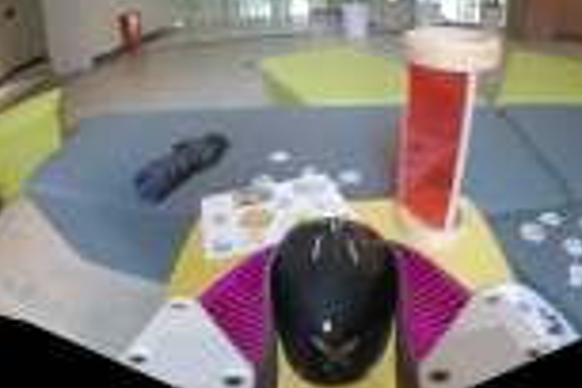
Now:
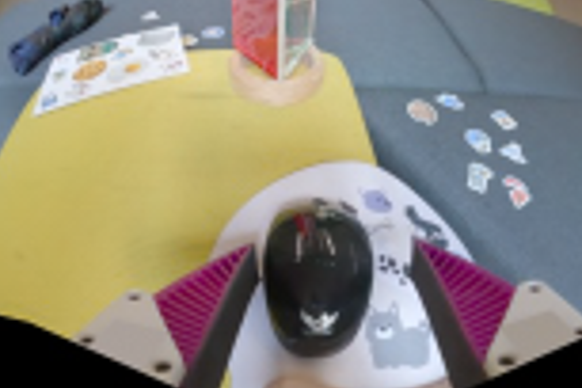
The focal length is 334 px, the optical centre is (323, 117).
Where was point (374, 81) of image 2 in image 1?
[492, 211]
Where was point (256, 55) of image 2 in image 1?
[425, 212]
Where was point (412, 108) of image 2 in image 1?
[525, 231]
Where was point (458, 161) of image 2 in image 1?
[561, 266]
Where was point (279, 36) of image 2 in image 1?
[451, 200]
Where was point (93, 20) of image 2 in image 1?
[219, 155]
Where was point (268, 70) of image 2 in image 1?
[437, 224]
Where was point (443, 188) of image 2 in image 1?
[554, 288]
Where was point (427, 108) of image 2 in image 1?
[535, 228]
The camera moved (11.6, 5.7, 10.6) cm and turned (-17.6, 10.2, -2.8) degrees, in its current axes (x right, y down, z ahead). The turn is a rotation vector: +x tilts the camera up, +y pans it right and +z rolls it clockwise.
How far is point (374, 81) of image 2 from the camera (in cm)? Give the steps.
Match in image 1: (492, 211)
Lens distortion: too large to triangulate
Depth ≈ 46.3 cm
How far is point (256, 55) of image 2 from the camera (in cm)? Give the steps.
Match in image 1: (425, 212)
Lens distortion: too large to triangulate
Depth ≈ 32.1 cm
